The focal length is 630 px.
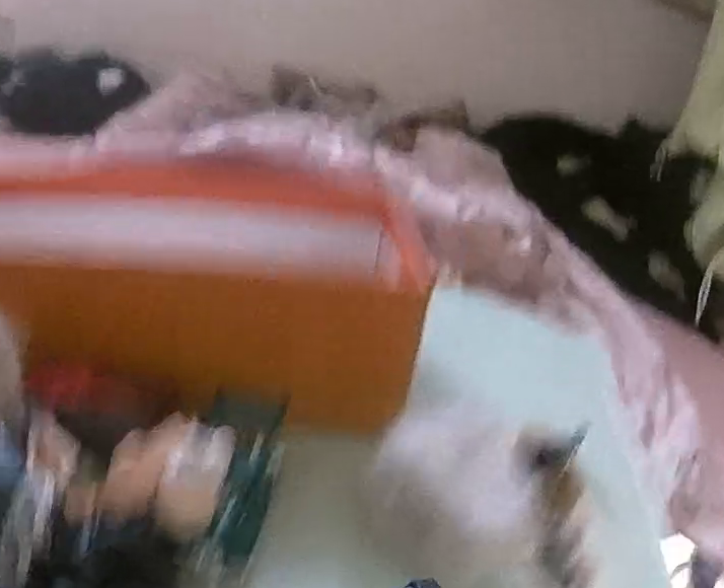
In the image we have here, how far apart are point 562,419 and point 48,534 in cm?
23.6

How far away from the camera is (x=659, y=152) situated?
3.578ft

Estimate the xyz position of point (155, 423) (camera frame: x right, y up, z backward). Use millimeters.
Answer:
(-66, -41, -191)

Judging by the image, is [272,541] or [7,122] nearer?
[272,541]

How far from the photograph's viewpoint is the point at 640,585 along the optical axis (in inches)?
7.66

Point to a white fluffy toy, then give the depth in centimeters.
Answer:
[491, 506], 17.0 centimeters

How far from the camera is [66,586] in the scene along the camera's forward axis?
0.117 metres

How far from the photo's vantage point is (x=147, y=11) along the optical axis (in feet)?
4.564

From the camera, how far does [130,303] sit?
0.209m

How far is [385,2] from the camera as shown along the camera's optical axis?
4.404 feet

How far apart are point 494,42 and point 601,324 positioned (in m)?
0.839

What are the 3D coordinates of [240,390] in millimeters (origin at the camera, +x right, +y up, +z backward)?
(-44, -35, -224)

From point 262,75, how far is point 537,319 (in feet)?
3.961

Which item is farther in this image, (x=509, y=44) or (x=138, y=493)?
(x=509, y=44)

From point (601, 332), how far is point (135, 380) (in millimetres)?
654

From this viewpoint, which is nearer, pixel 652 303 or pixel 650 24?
pixel 652 303

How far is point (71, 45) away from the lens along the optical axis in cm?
143.2

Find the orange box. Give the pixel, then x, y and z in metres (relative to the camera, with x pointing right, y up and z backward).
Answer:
(136,313), at (-0.079, -0.006, -0.210)

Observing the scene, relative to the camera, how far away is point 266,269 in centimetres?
20.8
